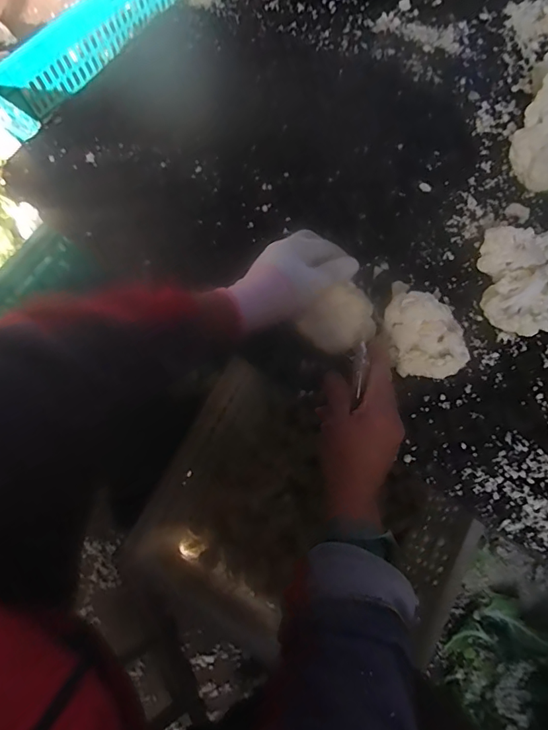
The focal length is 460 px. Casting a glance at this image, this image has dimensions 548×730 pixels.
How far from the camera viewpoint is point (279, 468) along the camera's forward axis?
74.9cm

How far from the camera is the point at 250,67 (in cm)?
64.9

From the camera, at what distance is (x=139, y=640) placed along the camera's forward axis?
2.398 ft

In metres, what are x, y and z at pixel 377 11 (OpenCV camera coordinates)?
(0.150, -0.509, 0.654)

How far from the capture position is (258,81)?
641 mm

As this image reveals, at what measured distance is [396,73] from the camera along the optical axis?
620 millimetres

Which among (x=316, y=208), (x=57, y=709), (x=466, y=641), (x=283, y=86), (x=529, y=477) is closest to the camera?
(x=57, y=709)

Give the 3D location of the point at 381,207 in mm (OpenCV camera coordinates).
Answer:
(131, -192, 556)

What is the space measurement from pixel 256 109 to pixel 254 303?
345 millimetres

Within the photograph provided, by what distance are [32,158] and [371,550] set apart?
0.639m

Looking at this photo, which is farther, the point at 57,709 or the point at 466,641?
the point at 466,641

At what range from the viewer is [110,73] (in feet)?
2.234

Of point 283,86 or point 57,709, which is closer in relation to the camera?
point 57,709

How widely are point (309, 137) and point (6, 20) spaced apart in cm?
130.3

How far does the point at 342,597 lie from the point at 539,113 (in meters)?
0.535

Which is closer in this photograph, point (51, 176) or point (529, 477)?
point (529, 477)

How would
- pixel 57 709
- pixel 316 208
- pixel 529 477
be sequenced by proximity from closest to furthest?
1. pixel 57 709
2. pixel 529 477
3. pixel 316 208

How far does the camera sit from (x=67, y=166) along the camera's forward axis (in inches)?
24.49

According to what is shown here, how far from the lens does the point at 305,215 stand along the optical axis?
56.8 centimetres

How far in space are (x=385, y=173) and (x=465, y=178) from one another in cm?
9.8

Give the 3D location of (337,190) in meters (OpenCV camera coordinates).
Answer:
(0.080, -0.217, 0.571)

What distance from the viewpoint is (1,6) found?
133.2 cm

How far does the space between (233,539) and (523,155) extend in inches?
24.80
